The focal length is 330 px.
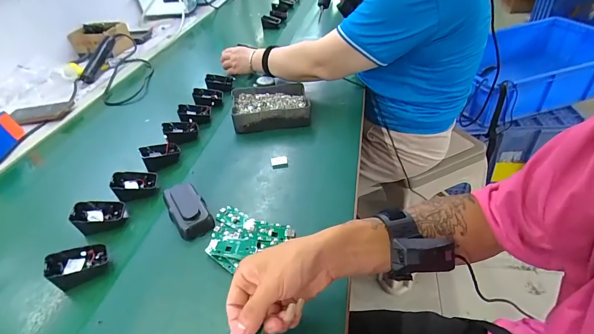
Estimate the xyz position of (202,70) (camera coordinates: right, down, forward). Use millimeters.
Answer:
(-381, -387, 1316)

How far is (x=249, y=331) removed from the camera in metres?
0.299

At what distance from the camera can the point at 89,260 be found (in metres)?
0.437

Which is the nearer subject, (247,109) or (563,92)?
(247,109)

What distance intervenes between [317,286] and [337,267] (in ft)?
0.092

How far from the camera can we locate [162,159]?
0.609 metres

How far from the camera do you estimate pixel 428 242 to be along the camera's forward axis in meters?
0.336

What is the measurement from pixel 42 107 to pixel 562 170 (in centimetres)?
112.3

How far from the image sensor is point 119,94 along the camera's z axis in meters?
0.898

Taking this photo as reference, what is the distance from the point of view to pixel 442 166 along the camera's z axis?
927 millimetres

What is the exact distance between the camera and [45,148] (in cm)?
80.4

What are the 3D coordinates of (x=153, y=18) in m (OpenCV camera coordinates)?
(-0.663, -0.685, 1.506)

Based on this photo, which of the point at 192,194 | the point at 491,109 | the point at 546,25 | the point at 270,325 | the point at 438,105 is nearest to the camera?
the point at 270,325

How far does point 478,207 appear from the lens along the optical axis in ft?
1.247

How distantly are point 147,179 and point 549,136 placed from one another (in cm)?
141.2

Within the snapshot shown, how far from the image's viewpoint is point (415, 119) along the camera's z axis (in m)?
0.793

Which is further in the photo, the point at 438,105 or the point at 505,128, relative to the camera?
the point at 505,128

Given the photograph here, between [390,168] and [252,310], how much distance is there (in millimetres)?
675

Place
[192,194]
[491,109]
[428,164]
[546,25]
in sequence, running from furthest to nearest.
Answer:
[546,25] → [491,109] → [428,164] → [192,194]

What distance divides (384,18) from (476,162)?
0.554 meters

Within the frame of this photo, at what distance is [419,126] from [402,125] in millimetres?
40

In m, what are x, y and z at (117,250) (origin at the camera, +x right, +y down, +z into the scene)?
(-0.270, 0.126, 0.492)

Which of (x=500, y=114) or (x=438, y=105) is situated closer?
(x=438, y=105)
